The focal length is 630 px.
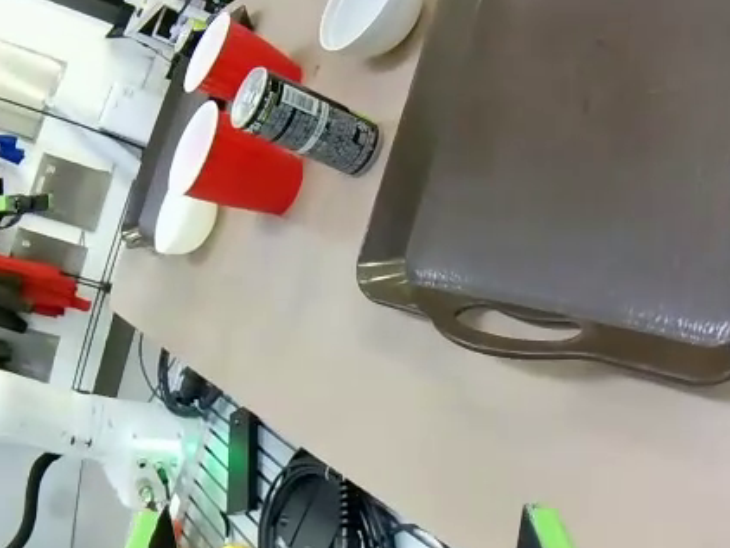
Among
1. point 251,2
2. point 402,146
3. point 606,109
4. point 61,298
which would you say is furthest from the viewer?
point 61,298

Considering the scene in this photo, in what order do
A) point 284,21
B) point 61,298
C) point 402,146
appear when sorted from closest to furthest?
point 402,146
point 284,21
point 61,298

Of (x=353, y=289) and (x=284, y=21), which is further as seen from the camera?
(x=284, y=21)

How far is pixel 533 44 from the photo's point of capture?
0.40 metres

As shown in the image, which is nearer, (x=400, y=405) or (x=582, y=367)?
(x=582, y=367)

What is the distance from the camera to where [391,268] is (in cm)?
43.8

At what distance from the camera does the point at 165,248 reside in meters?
0.75

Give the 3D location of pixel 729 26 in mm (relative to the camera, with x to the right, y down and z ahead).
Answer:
(194, -137, 279)

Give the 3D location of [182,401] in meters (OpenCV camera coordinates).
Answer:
(-0.301, 0.209, 0.990)

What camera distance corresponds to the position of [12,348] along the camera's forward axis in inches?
145.61

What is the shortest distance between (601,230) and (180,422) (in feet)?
2.71

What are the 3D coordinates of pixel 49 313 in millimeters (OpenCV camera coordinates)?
(-2049, 223, 3720)

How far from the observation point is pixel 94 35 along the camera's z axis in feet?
12.04

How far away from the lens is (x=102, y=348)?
13.246 ft

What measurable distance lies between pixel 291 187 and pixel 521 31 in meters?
0.28

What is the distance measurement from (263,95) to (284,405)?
251mm

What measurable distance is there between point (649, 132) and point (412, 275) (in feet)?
0.62

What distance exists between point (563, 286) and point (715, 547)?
0.520 ft

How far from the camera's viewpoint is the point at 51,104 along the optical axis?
360.2cm

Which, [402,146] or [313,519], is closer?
[402,146]

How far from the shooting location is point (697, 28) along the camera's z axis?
295mm

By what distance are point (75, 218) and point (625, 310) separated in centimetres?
407.4

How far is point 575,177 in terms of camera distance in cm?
34.1
